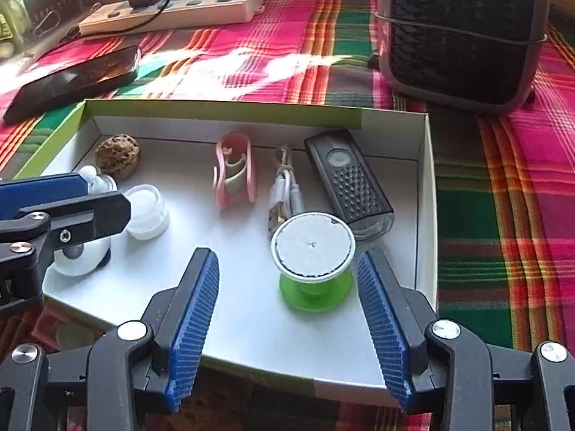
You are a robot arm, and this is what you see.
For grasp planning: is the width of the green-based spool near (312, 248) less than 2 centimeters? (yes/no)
No

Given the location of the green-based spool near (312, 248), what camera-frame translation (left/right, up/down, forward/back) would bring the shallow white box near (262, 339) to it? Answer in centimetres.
Right: 2.1 centimeters, then up: 4.3 centimeters, then back: 0.4 centimeters

